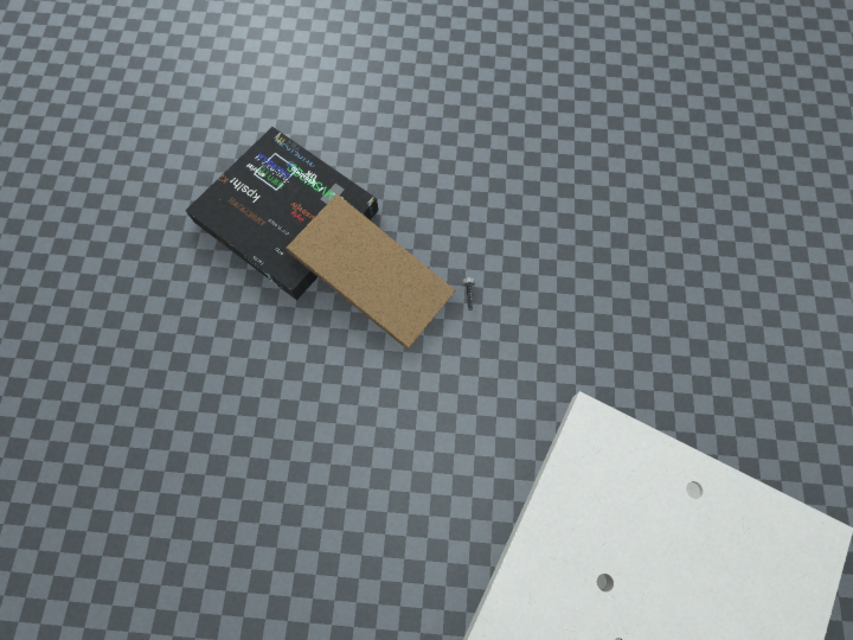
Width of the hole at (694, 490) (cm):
0.9
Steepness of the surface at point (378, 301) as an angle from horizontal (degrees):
12
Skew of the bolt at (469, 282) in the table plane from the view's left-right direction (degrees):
88
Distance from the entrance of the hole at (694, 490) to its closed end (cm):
0.4
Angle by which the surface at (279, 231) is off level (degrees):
0
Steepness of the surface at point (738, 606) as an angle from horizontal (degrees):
0
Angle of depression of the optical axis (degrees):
70
